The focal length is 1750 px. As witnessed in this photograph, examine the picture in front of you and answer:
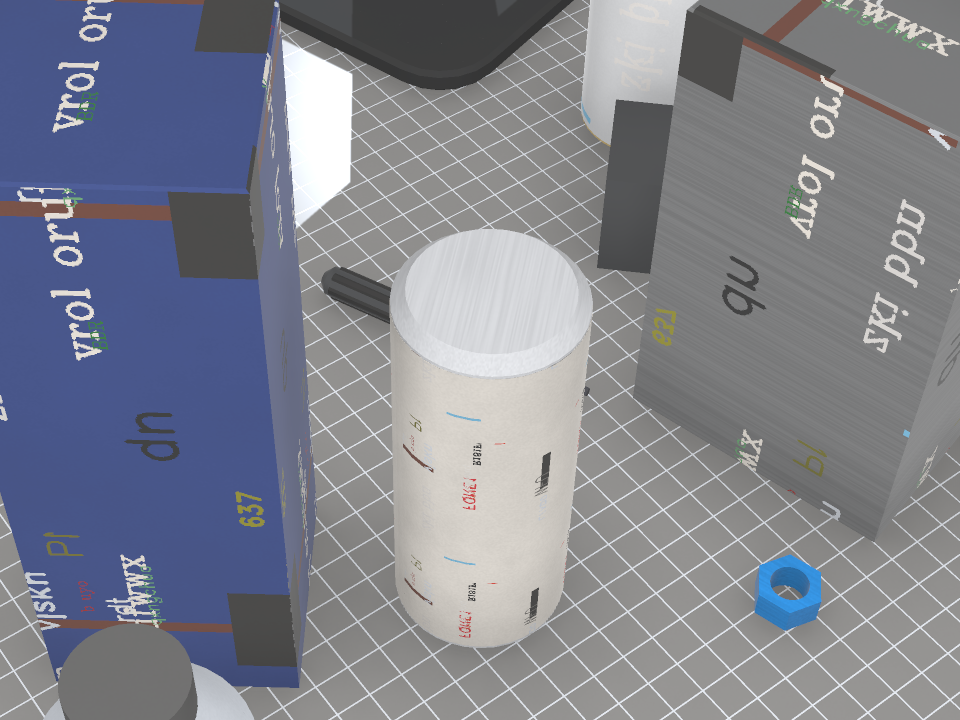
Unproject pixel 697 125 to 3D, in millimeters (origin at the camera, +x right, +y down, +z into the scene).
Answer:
(63, -68, 505)

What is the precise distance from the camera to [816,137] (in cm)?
47.9

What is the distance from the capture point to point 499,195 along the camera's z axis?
0.672 metres

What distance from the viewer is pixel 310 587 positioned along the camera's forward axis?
551 millimetres

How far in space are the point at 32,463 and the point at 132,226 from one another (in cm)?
9.3

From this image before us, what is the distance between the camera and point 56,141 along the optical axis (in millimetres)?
383

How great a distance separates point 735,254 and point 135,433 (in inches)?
7.62

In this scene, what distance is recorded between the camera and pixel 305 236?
2.148ft

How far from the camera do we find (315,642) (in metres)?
0.537

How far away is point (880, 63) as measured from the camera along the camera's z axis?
46.7cm

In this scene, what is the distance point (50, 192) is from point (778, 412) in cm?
26.8

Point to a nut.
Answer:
(795, 579)

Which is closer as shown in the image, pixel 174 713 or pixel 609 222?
pixel 174 713

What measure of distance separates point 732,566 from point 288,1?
1.051ft

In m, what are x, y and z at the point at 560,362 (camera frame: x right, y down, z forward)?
(0.020, 0.001, 0.444)

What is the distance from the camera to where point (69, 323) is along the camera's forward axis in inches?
15.99

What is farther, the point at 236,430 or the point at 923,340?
the point at 923,340

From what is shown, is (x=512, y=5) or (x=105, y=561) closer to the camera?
(x=105, y=561)
